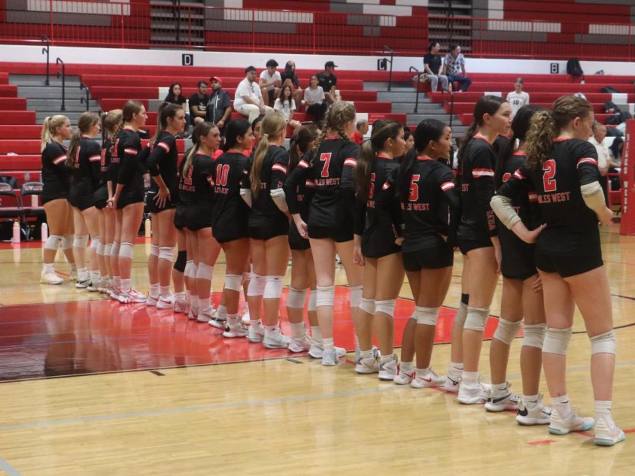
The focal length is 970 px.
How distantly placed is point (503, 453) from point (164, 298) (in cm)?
537

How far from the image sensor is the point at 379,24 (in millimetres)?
25525

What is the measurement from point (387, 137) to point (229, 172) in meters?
1.89

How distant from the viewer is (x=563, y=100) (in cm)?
533

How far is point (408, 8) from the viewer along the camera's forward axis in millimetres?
26093

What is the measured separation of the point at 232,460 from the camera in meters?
4.93

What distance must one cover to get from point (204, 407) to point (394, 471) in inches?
65.2

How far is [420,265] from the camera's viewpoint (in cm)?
627

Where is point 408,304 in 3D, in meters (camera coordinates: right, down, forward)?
(0.93, 0.68, 9.90)

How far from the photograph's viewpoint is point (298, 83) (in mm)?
20542

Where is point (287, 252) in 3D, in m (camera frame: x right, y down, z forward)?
(-0.24, 0.11, 7.71)

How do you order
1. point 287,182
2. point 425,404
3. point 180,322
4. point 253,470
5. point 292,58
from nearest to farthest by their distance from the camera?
point 253,470 < point 425,404 < point 287,182 < point 180,322 < point 292,58

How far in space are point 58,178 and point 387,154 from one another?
5.58 m

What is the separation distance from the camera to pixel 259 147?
7656 mm

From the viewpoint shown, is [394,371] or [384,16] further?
[384,16]

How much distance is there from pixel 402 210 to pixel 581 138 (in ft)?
4.68

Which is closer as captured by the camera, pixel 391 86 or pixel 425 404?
pixel 425 404

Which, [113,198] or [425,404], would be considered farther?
[113,198]

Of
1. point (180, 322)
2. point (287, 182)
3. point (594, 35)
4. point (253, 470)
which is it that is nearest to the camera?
point (253, 470)

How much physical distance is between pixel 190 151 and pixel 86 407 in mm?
3365

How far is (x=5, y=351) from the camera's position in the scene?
769 cm

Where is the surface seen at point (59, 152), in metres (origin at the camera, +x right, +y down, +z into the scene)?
(-2.89, -0.96, 10.83)

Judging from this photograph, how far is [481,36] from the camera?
2650 cm
